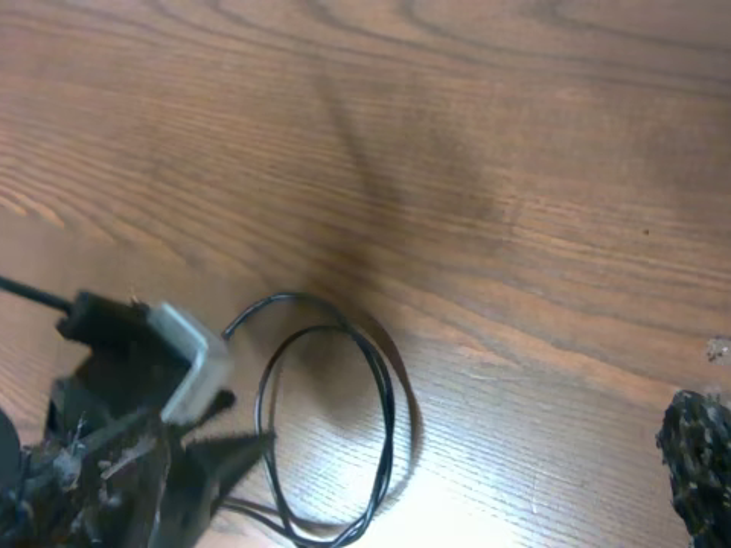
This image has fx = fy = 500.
[INFO] true distance point (x=477, y=67) to point (x=471, y=29) (cm): 3.1
[INFO] point (x=471, y=29) z-depth (cm): 35.4
[INFO] point (x=172, y=390) z distance from camera (cm): 22.1
[INFO] farther of point (x=713, y=510) and point (x=95, y=128): point (x=95, y=128)
[INFO] camera range to point (x=41, y=104) (cm): 53.8
[INFO] point (x=41, y=104) → point (x=95, y=128) length (cm): 9.0
[INFO] distance between point (x=713, y=510) and point (x=49, y=512) (cm): 9.7
